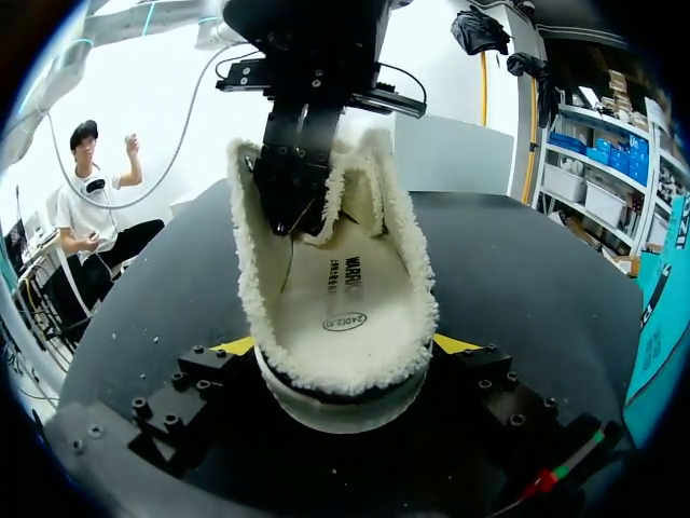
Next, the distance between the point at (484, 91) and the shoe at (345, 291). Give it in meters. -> Approximately 1.706 m
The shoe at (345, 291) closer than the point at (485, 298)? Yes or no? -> Yes
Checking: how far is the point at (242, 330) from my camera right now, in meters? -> Approximately 0.119 m
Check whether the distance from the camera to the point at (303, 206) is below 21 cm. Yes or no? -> Yes
